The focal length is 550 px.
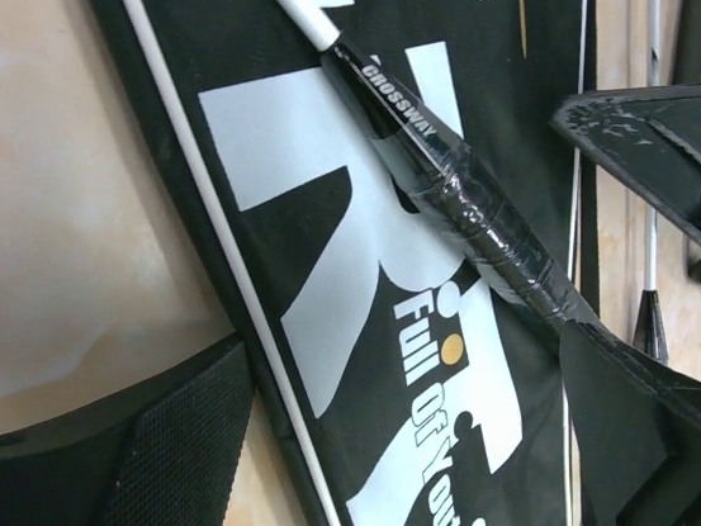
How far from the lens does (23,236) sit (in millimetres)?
120

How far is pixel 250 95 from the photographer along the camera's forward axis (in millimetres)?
141

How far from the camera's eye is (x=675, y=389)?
0.288 ft

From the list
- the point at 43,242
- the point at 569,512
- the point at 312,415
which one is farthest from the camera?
the point at 569,512

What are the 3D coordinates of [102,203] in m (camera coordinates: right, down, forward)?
(-0.055, -0.013, 0.130)

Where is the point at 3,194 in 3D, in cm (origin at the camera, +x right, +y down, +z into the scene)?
(-6.9, -1.4, 11.7)

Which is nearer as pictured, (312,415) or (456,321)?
(312,415)

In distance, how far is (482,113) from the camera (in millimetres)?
207

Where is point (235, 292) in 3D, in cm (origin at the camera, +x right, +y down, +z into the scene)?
(-2.9, 0.7, 14.4)

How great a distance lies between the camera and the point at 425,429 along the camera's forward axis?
0.20m

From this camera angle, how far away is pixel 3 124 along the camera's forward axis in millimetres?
116

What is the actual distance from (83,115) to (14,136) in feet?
0.05

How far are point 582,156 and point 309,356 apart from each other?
19.4cm

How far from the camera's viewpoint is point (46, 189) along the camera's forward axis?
0.12 meters

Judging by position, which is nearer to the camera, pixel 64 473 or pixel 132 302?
pixel 64 473

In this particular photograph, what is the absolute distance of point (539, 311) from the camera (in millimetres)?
212

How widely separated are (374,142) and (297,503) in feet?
0.38

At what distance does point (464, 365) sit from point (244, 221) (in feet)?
0.37

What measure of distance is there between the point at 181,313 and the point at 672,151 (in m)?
0.19

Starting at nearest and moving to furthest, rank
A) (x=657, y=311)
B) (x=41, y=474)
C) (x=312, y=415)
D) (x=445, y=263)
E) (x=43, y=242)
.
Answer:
(x=41, y=474) → (x=43, y=242) → (x=312, y=415) → (x=445, y=263) → (x=657, y=311)

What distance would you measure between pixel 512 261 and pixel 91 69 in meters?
0.14

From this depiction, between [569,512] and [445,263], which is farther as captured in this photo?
[569,512]

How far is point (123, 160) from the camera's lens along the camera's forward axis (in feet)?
0.43
